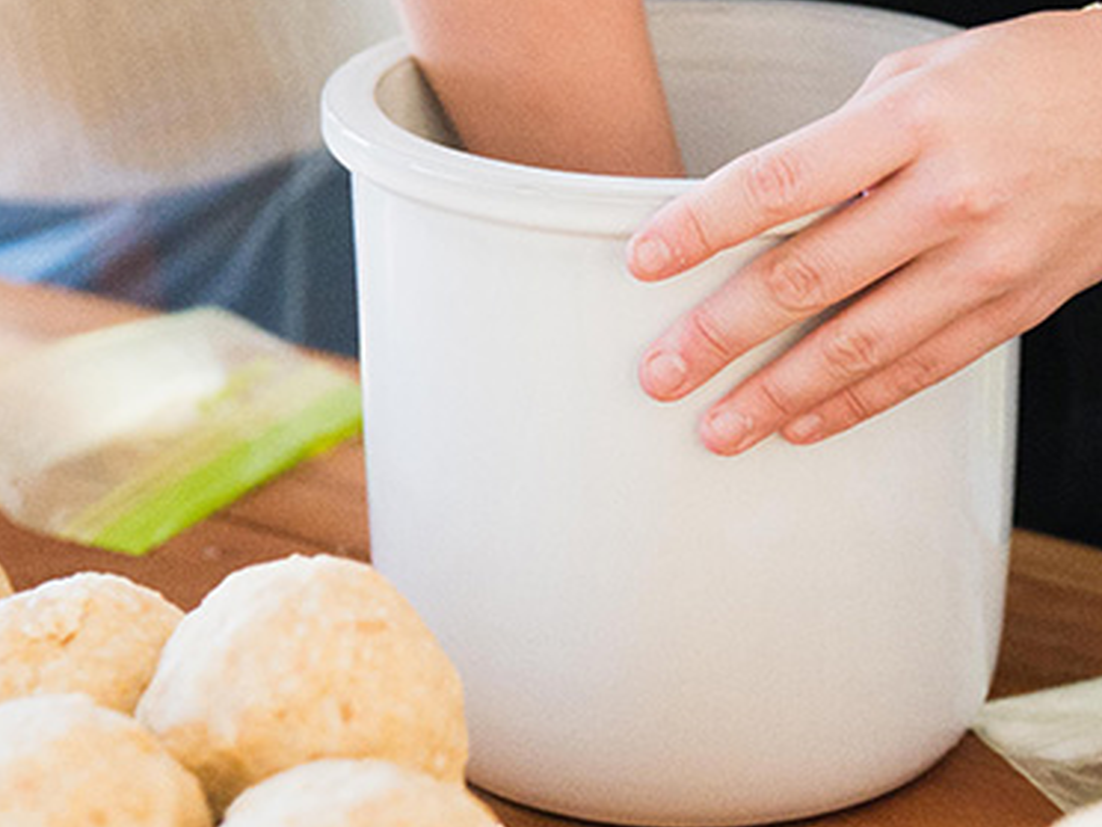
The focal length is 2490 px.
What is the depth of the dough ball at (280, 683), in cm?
61.1
